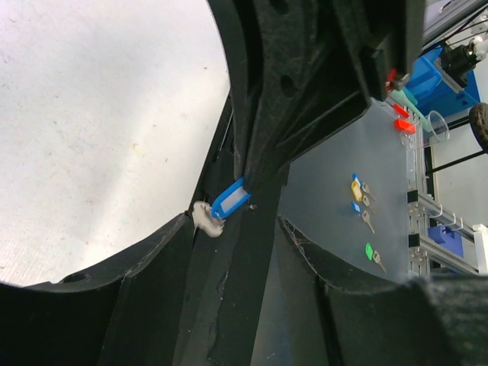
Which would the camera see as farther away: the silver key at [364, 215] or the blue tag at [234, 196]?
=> Depth comparison of the silver key at [364, 215] and the blue tag at [234, 196]: the farther is the silver key.
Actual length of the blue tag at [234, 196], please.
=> The physical length of the blue tag at [234, 196] comes to roughly 24 mm.
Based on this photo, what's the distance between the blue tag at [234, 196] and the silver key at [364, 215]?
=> The silver key at [364, 215] lies at a distance from the blue tag at [234, 196] of about 545 mm.
